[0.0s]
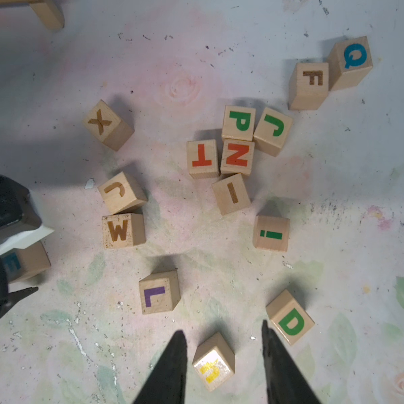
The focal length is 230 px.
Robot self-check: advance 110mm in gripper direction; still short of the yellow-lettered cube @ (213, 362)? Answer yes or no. no
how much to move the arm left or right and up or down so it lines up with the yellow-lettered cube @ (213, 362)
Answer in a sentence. For the TCP to aim directly at the yellow-lettered cube @ (213, 362), the required in-plane correction is 6mm to the left and 124mm down.
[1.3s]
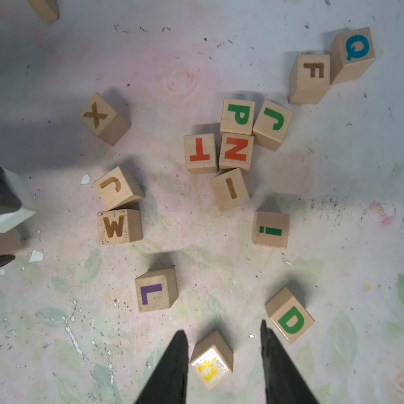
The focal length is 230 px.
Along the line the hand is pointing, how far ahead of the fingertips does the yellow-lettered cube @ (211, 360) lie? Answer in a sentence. In the gripper's forward direction, the gap from the tips to the yellow-lettered cube @ (211, 360) measures 63mm.
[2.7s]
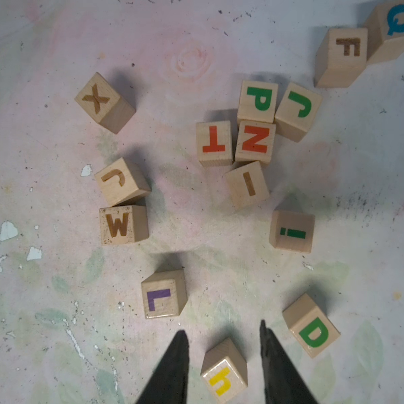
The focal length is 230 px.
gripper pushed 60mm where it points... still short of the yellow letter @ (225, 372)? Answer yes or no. no
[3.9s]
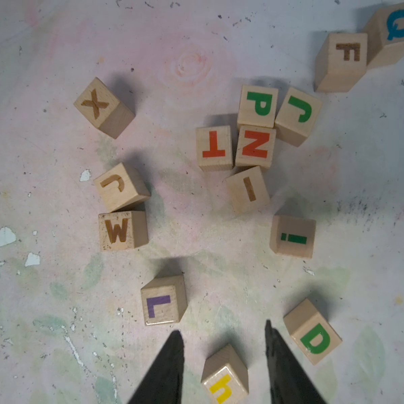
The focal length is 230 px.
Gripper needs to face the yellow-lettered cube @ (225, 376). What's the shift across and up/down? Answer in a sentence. For a straight-on approach to the yellow-lettered cube @ (225, 376), shift the end effector 5mm to the right and 109mm down.
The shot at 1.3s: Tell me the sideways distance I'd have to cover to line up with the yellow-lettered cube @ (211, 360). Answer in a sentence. Relative to the jaws, the side-to-side position of the yellow-lettered cube @ (211, 360) is 7mm to the left.
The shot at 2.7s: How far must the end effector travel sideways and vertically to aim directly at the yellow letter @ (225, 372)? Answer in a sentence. Lining the jaws up with the yellow letter @ (225, 372) requires a translation of 5mm to the right and 109mm down.
